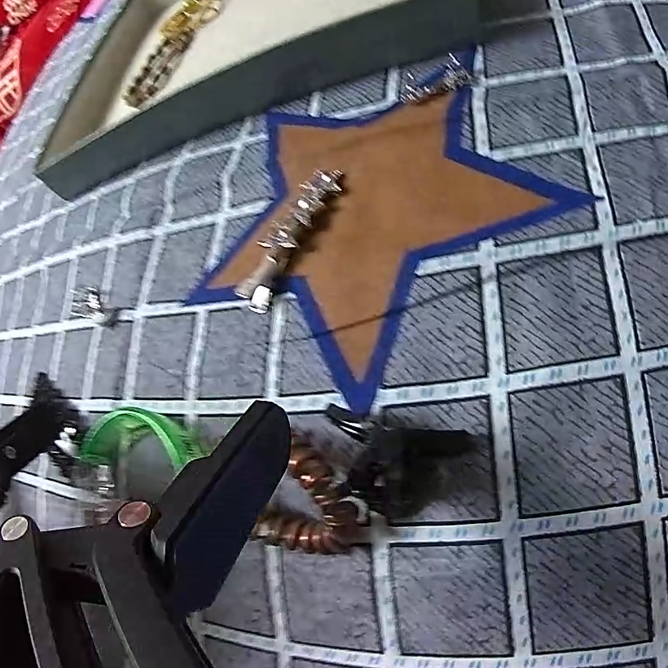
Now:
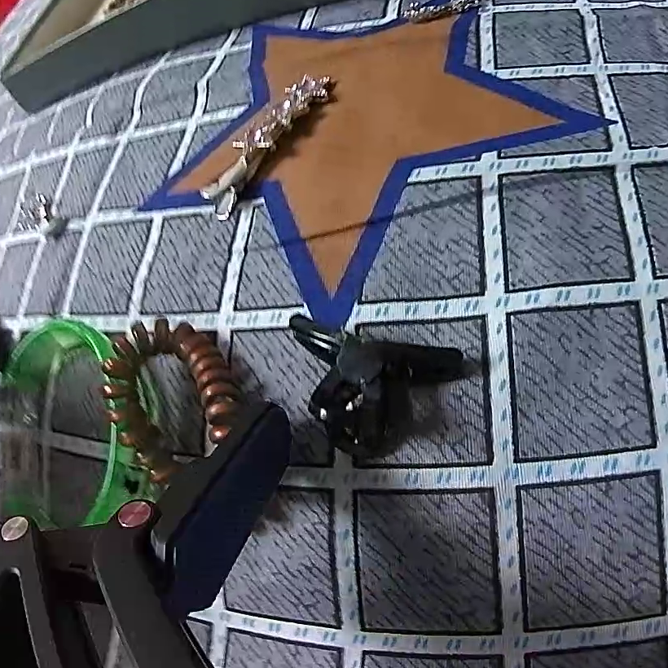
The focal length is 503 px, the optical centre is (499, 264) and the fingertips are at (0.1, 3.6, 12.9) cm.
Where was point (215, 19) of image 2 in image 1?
[230, 110]
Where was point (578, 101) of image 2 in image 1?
[568, 178]
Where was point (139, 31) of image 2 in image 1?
[161, 127]
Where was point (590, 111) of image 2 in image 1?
[578, 188]
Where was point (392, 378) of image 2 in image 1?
[413, 453]
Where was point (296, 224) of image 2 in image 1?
[323, 317]
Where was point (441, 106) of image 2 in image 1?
[443, 194]
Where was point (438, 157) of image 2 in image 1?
[442, 248]
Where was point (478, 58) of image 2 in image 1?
[473, 139]
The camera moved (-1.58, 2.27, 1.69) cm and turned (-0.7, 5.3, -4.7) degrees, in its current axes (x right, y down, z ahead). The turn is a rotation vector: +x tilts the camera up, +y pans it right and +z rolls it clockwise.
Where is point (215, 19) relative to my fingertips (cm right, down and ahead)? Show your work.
Same point in image 1: (230, 110)
Lens distortion: too large to triangulate
Estimated depth ≈ 18.4 cm
Right of the camera ≈ -13.1 cm
Down from the camera ≈ -11.3 cm
From the fingertips = (right, down, depth) - fingertips = (-13.1, -11.3, 18.4) - (0.1, 3.6, 12.9) = (-13.2, -14.9, 5.5) cm
If I closed now, would that point be between the fingertips? no
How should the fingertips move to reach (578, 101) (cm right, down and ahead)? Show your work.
Same point in image 1: (568, 178)
Lens distortion: too large to triangulate
Estimated depth ≈ 15.8 cm
Right of the camera ≈ 2.6 cm
Down from the camera ≈ -5.4 cm
From the fingertips = (right, down, depth) - fingertips = (2.6, -5.4, 15.8) - (0.1, 3.6, 12.9) = (2.5, -9.0, 2.9) cm
If I closed now, would that point be between the fingertips? no
